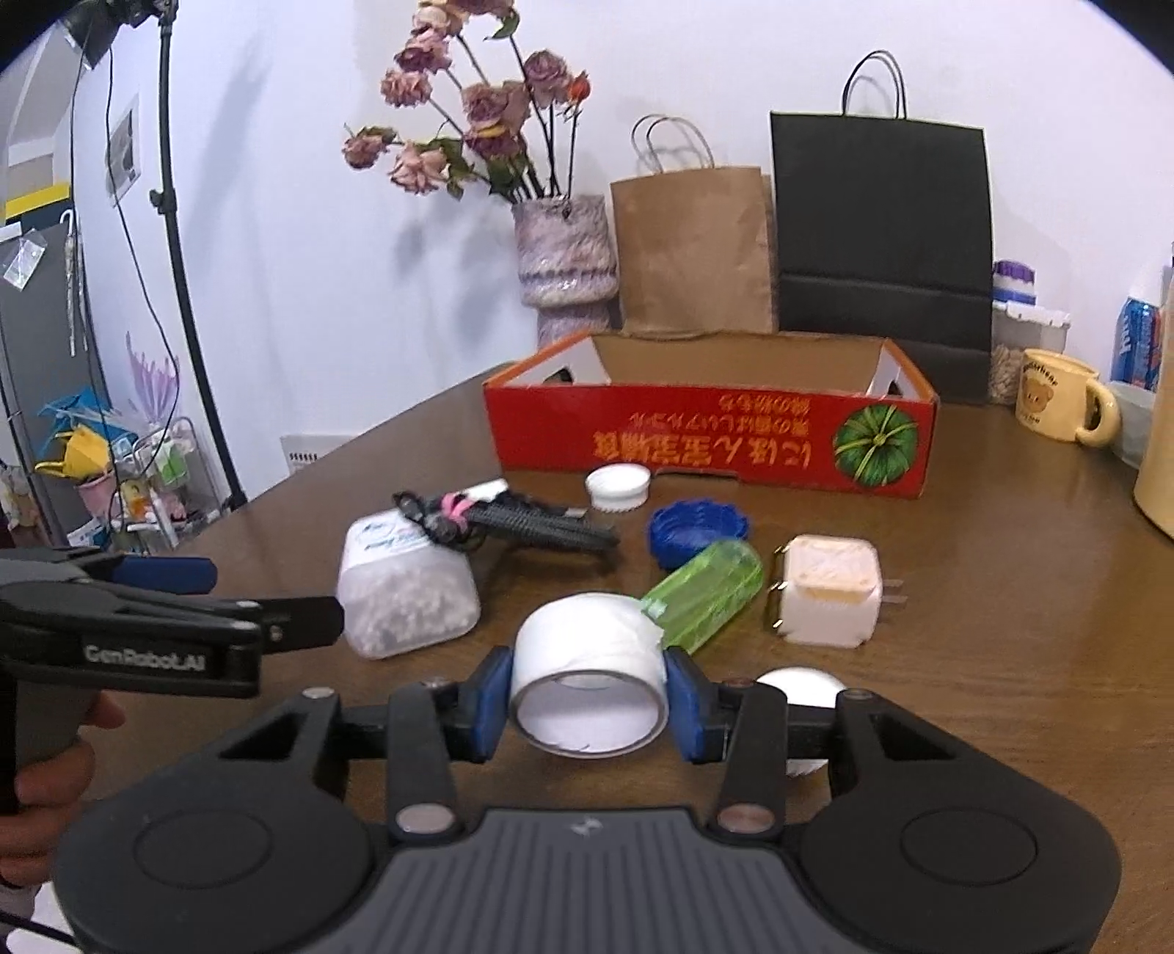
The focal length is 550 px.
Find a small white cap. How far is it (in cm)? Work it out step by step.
Pixel: (618, 487)
Edges: (585, 488), (649, 488)
Size in pixels = 649 - 585 = 64 px
True size ≈ 4.1 cm
Depth = focal length · true size / size in pixels = 550 · 4.1 / 64 = 35.2 cm
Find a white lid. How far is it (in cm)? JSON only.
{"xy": [800, 686], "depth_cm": 18.2}
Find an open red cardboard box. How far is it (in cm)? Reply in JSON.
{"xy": [704, 440], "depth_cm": 35.9}
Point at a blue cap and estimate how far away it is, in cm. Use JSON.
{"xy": [697, 529], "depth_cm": 28.5}
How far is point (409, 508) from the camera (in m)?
0.250
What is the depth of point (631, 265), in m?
0.653
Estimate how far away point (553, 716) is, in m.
0.135
